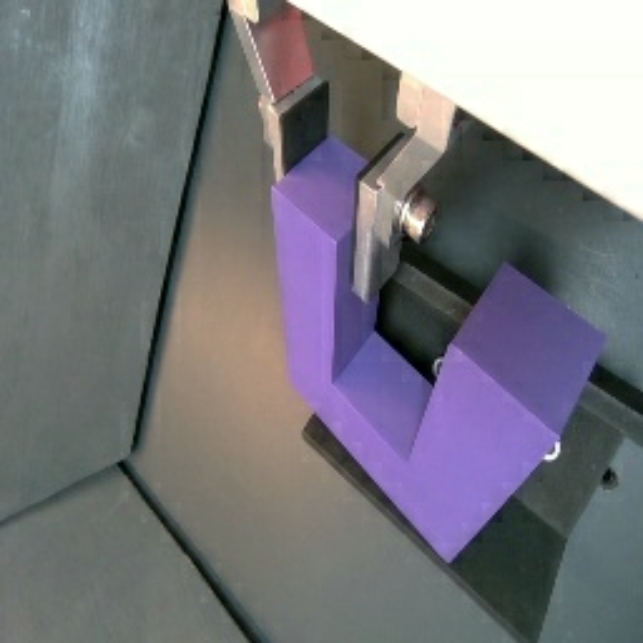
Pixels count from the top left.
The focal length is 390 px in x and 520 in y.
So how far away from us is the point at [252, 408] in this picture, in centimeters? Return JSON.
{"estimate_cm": 26.5}
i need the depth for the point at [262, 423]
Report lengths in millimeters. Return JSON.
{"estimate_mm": 262}
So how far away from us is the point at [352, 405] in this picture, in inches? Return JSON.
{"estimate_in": 6.6}
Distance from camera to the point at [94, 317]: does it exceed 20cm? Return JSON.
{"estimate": true}
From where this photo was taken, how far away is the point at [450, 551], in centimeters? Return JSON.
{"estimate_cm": 16.0}
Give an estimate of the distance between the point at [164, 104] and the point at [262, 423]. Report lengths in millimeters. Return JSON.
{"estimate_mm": 169}
